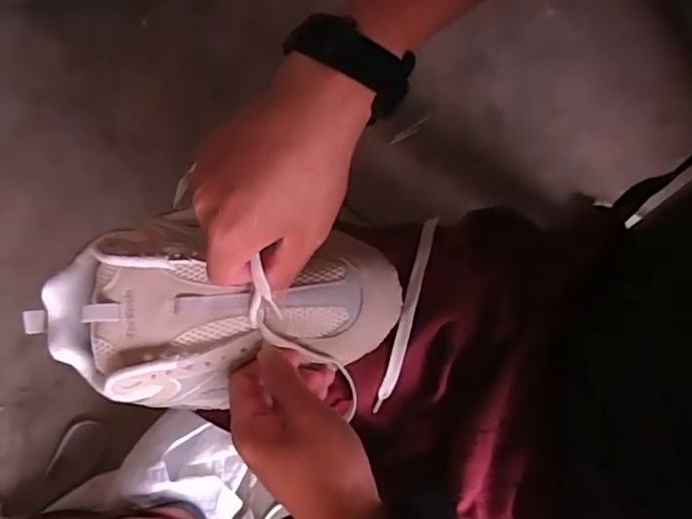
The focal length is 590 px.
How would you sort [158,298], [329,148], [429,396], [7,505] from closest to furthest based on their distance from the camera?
[329,148], [158,298], [429,396], [7,505]

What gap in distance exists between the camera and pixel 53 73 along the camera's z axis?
104.2cm

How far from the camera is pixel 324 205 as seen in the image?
0.324m

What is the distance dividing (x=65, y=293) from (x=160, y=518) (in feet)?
1.490

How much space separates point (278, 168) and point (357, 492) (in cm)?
17.9

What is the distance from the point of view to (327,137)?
1.010 ft

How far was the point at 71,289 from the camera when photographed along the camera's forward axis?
15.63 inches

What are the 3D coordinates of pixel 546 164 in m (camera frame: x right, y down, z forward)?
(0.318, -0.154, 1.022)

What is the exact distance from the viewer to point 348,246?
0.403m

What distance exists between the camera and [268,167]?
1.011 ft

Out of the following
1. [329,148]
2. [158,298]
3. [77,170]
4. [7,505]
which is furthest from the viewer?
[77,170]

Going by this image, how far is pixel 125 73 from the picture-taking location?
101.2 centimetres

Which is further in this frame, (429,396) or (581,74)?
(581,74)

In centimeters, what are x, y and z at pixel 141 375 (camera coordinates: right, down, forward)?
(-13.1, 7.4, 35.8)

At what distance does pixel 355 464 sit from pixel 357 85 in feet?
0.666

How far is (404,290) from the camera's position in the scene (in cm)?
40.8

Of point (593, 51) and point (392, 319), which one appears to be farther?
point (593, 51)

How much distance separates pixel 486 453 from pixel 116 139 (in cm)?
84.3

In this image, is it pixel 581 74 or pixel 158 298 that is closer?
pixel 158 298

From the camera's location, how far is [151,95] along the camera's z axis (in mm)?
1021

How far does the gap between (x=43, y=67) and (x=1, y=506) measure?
30.11 inches

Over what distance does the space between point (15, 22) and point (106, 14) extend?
165mm

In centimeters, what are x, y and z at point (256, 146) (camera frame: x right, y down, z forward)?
(-4.9, -6.0, 31.0)
